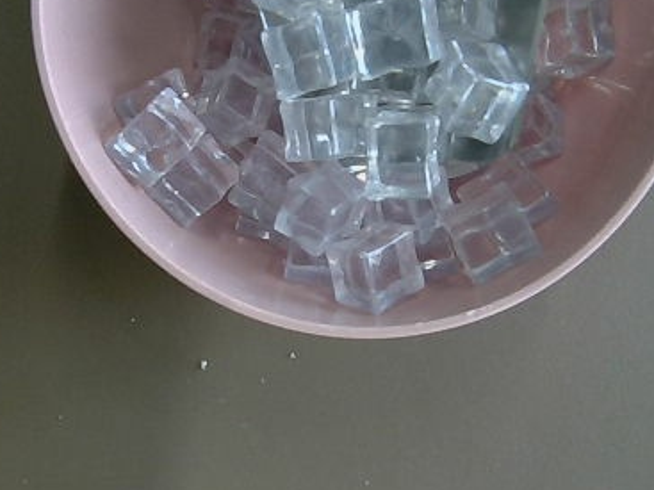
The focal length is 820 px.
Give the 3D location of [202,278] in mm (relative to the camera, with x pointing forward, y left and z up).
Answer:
(246, 38, -10)

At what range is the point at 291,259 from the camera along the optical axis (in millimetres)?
288

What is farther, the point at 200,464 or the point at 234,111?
the point at 200,464

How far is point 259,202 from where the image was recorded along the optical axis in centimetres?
28.4

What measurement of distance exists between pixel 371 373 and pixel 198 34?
0.15 meters

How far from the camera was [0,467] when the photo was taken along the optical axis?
335 mm

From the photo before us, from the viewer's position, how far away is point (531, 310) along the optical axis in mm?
347

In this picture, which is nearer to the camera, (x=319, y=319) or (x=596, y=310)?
(x=319, y=319)

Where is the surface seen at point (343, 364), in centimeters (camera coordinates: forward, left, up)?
(34.3, -0.7, -5.0)

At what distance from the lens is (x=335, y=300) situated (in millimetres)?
274

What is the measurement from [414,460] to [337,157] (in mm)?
148

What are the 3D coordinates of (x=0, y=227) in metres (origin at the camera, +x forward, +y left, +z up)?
(0.336, 0.136, 0.008)

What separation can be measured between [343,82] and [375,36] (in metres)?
0.02

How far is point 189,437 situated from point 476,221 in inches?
6.03

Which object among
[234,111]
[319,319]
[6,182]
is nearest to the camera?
[319,319]

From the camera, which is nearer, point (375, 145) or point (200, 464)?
point (375, 145)

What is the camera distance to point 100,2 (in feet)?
0.90

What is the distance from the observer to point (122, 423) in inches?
13.29

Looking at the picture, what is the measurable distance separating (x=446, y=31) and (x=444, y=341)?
139 mm

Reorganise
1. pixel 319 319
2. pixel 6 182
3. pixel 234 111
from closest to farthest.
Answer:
1. pixel 319 319
2. pixel 234 111
3. pixel 6 182

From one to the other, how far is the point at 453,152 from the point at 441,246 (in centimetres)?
3.1

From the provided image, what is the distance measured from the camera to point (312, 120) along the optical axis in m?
0.26

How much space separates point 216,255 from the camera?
11.05 inches
